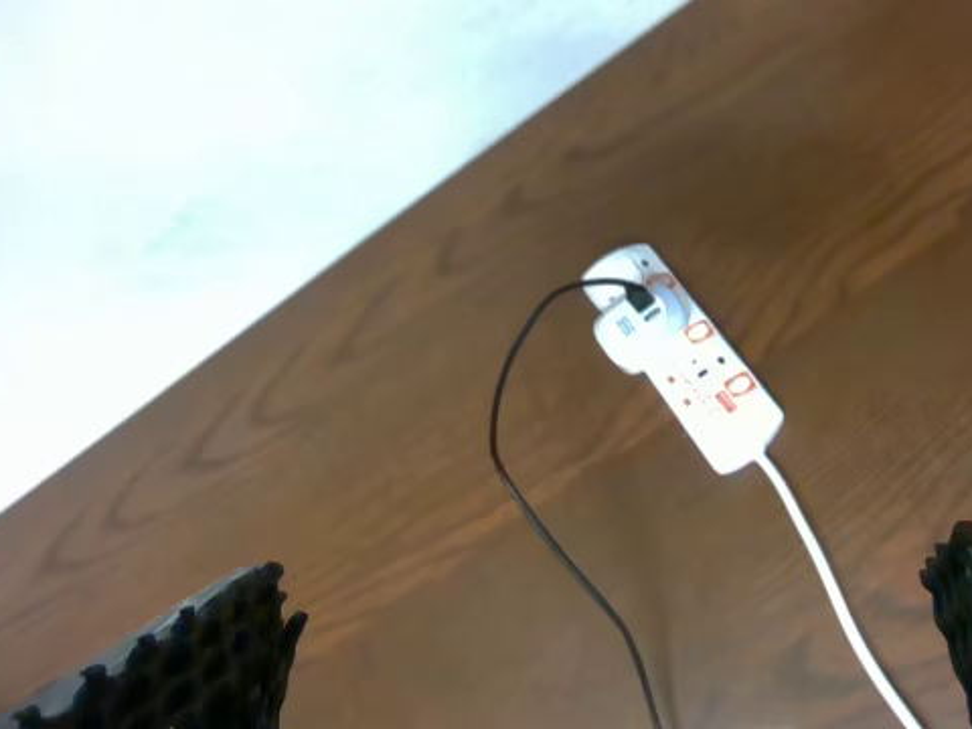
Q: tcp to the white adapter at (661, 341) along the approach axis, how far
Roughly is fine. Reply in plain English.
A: Ignoring sideways offset, the white adapter at (661, 341) is ahead of the fingertips along the tool axis by 39 cm.
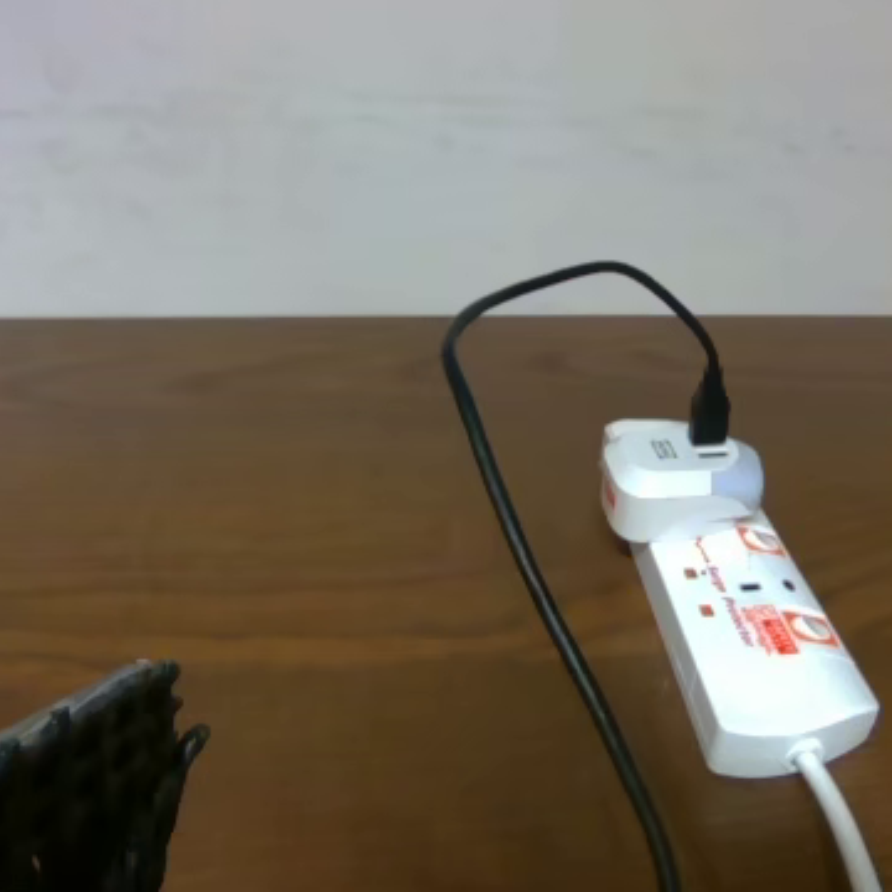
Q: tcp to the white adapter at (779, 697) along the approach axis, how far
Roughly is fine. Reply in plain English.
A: Ignoring sideways offset, the white adapter at (779, 697) is ahead of the fingertips along the tool axis by 15 cm.
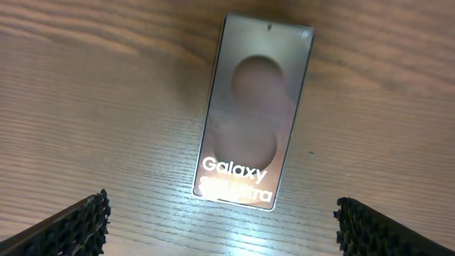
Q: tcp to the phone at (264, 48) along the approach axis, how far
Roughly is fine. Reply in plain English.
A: Ignoring sideways offset, the phone at (264, 48) is ahead of the fingertips along the tool axis by 13 cm.
